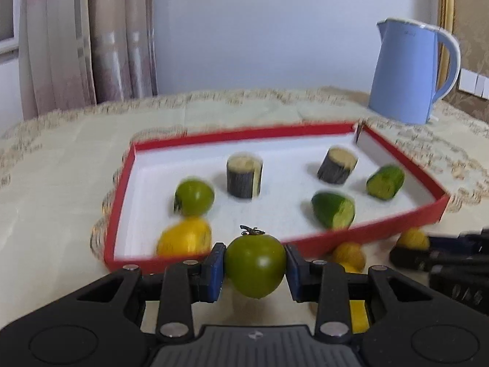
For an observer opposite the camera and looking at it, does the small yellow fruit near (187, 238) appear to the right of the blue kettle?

yes

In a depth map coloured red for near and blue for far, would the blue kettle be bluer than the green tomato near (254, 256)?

yes

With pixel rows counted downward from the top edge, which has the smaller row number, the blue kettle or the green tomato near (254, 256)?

the blue kettle

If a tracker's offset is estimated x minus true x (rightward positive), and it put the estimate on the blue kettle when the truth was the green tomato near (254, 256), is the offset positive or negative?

positive

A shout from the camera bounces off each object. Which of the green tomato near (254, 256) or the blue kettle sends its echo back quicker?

the green tomato

